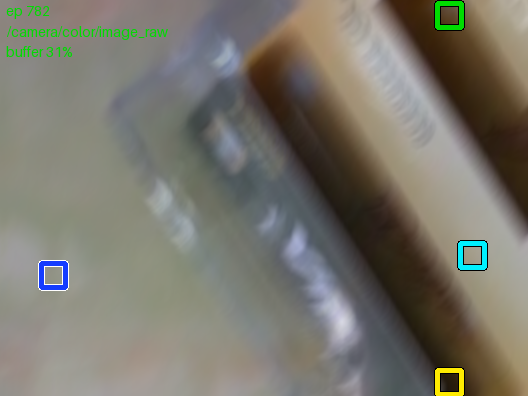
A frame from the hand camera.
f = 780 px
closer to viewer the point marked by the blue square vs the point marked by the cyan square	The point marked by the cyan square.
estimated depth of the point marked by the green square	123 mm.
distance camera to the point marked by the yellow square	155 mm.
